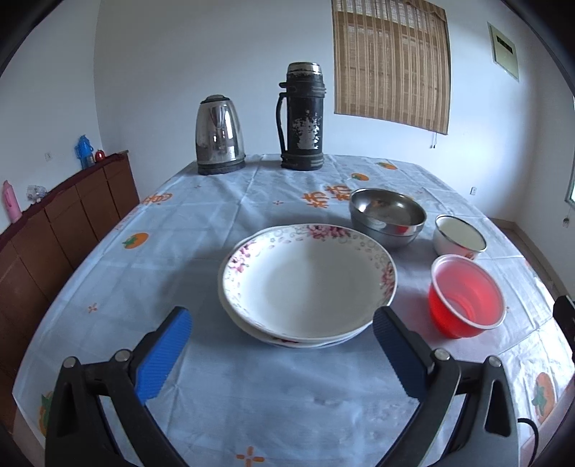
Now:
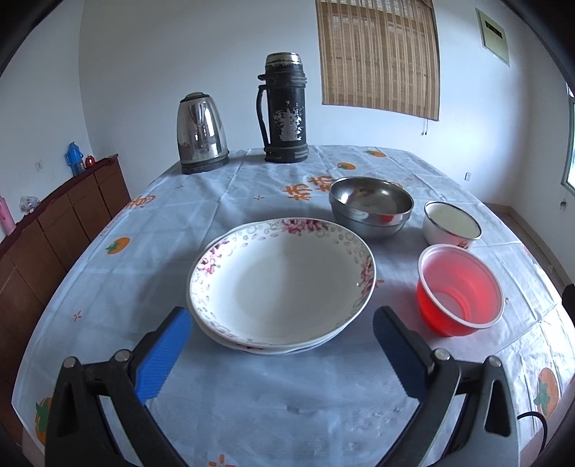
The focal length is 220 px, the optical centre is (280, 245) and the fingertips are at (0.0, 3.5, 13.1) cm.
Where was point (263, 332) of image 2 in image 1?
[294, 327]
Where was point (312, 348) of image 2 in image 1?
[339, 343]
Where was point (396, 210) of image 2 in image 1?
[410, 222]
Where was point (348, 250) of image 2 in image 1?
[369, 257]
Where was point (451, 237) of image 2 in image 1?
[459, 249]
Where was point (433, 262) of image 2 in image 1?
[443, 271]
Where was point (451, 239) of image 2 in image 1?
[459, 251]
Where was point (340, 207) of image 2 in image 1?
[360, 216]
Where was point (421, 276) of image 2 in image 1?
[434, 282]
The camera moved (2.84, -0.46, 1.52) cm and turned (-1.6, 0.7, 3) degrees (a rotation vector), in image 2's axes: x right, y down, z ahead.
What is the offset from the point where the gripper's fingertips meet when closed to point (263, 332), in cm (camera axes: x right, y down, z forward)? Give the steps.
Same point in image 1: (294, 327)
Lens distortion: small
Without the rotation = (294, 327) rotated by (1.6, -0.7, -3) degrees = (295, 319)
Shift in x = 295 - 263 = 32 px
Pixels from centre = 295 - 280 = 15 px
Depth = (focal length × move right - pixels from centre × move ahead) / shift = (220 × 2.84 - 15 × 1.52) / 32 = (624.8 - 22.8) / 32 = 602 / 32 = 18.8 cm
Right of the camera ≈ -1.5 cm
Down from the camera ≈ 7.8 cm
From the fingertips = (right, down, depth) - fingertips = (-1.5, 7.8, 18.8) - (0.0, 3.5, 13.1) = (-1.5, 4.3, 5.7) cm
Between the fingers? no
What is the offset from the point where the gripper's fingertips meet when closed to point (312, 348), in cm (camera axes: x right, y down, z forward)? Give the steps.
Same point in image 1: (339, 343)
Lens distortion: too large to triangulate
Estimated depth ≈ 18.5 cm
Right of the camera ≈ 2.9 cm
Down from the camera ≈ 9.5 cm
From the fingertips = (right, down, depth) - fingertips = (2.9, 9.5, 18.5) - (0.0, 3.5, 13.1) = (2.9, 6.0, 5.4) cm
Between the fingers? no
